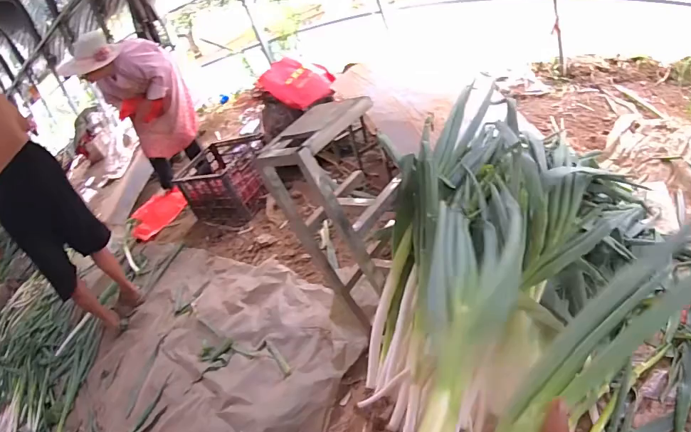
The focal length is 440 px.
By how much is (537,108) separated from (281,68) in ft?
4.10

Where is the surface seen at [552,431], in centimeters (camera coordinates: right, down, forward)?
(16.3, 17.7, 29.7)

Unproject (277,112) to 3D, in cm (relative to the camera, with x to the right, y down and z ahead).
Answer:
(-34.3, -49.3, 205.7)

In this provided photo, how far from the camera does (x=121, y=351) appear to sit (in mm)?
1617

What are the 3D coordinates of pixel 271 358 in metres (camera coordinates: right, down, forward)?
(-0.250, 0.434, 1.335)

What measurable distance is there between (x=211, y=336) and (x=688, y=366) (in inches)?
59.54

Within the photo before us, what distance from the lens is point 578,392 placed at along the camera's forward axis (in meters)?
0.34

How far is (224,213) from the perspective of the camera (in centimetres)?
210.1

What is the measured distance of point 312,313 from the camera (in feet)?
4.59

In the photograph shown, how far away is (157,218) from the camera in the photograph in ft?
8.05

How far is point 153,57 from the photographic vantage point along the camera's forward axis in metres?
1.90

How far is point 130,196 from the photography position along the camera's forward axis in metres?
2.74

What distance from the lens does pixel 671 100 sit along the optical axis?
1.59 meters

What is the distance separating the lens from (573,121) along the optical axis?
5.586 ft
